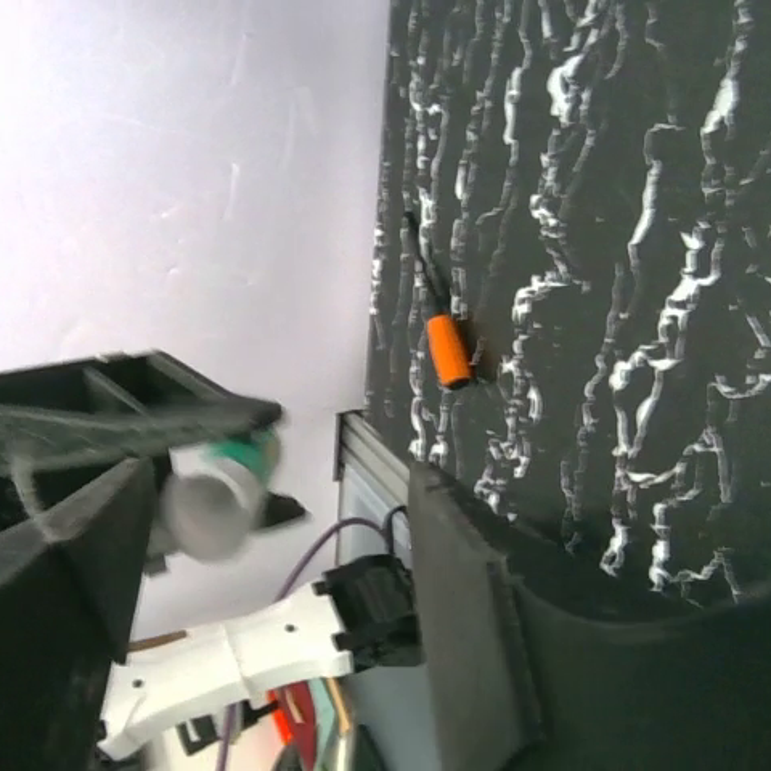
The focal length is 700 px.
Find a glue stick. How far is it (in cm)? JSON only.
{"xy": [216, 497], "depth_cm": 14.9}
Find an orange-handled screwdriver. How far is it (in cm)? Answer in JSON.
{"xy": [442, 330], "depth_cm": 59.7}
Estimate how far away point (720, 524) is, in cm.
38.4
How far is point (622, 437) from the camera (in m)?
0.445
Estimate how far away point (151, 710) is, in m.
0.500
